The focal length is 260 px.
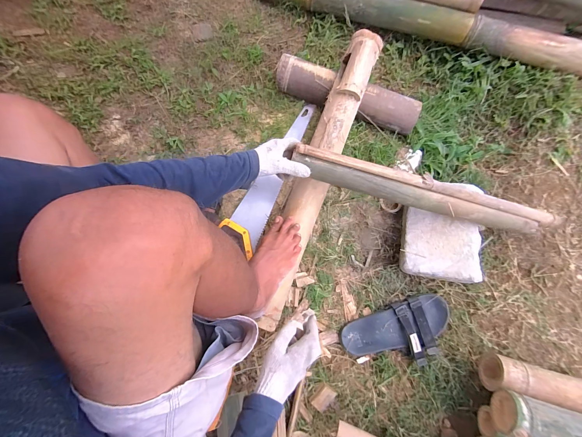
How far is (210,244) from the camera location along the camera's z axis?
0.243m

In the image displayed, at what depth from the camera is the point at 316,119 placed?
816 millimetres

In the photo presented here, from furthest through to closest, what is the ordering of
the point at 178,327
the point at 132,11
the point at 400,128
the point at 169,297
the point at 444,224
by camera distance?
the point at 132,11 → the point at 400,128 → the point at 444,224 → the point at 178,327 → the point at 169,297

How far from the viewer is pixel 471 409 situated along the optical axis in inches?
23.55

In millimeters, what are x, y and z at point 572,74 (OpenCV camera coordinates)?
(827, -423, 768)

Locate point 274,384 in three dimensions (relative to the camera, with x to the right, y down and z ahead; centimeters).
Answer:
(-2.7, 27.2, 42.8)

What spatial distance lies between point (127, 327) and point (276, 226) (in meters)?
0.471

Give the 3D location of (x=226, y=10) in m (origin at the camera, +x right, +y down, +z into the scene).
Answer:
(-0.234, -0.750, 0.944)

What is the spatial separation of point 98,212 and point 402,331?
2.325ft

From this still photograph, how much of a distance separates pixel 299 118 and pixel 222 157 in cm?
39.2

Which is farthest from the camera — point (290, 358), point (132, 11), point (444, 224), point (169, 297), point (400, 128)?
point (132, 11)

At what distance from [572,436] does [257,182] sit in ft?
2.724

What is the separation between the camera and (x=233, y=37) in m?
0.909

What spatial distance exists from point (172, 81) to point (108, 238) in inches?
33.99

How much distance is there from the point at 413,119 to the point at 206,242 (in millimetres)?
762

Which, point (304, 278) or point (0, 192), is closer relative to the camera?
point (0, 192)

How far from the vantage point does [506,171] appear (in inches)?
30.27

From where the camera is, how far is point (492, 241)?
0.707 m

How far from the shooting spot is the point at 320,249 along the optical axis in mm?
731

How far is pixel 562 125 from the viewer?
0.758 metres

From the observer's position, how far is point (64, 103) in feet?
2.648

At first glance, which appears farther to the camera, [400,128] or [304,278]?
[400,128]

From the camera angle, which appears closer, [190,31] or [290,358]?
[290,358]
